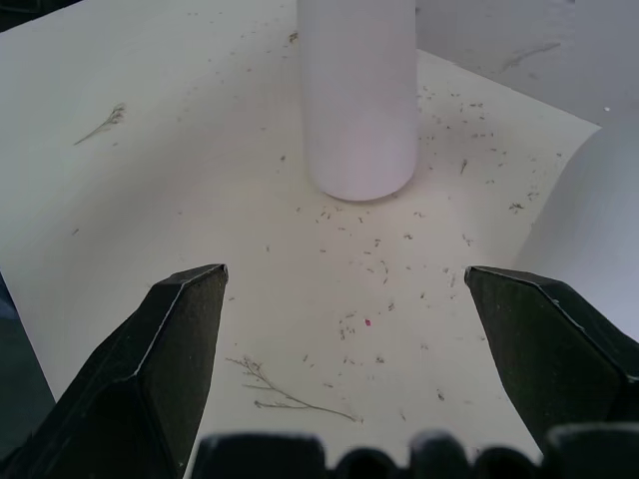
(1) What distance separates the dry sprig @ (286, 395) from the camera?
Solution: 20.8 centimeters
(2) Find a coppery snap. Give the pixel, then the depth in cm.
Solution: Not found
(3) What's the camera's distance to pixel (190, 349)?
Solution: 7.6 centimeters
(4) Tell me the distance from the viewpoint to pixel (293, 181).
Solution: 30.1 centimeters
